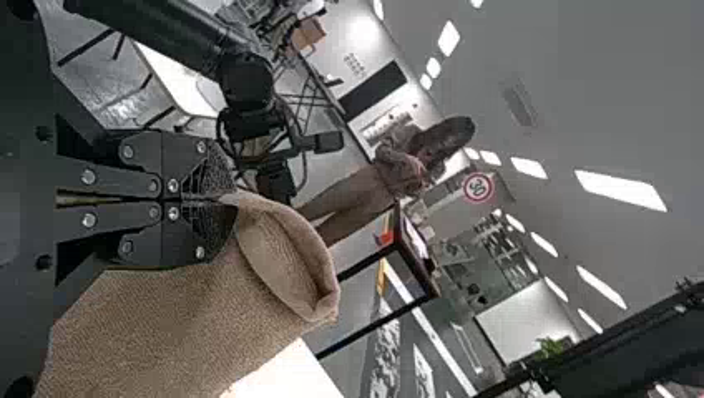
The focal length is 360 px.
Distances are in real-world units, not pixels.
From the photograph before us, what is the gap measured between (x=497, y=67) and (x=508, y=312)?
19.442 feet

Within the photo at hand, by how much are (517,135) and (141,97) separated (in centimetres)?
480.3

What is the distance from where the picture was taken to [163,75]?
1.005 m

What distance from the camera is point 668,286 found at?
416.2 cm

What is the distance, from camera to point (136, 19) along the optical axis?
0.418 m

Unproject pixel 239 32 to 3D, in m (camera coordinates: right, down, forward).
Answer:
(-0.157, -0.221, 0.479)

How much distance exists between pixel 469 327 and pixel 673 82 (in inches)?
275.64

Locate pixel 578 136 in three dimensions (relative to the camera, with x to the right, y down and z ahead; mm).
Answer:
(2479, -681, 4010)

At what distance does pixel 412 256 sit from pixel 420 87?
22.396ft

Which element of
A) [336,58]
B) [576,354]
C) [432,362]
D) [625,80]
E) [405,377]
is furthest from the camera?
[336,58]

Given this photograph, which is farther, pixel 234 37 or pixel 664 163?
pixel 664 163

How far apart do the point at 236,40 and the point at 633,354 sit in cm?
201.2

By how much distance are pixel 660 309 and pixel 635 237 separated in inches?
124.96

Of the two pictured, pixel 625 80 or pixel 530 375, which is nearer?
pixel 530 375

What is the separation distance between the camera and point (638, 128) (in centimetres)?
315.0

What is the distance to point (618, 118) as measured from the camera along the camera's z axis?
3.296 m

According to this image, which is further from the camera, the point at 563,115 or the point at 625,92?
the point at 563,115

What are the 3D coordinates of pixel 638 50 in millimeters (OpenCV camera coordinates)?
(2130, -1116, 2707)

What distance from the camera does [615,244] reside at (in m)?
4.646

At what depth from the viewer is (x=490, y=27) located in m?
4.276

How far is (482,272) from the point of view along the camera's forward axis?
8.273 meters

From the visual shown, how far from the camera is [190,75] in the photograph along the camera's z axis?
115.8 cm

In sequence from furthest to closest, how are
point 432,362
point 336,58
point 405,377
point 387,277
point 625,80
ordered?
point 336,58 → point 387,277 → point 432,362 → point 405,377 → point 625,80
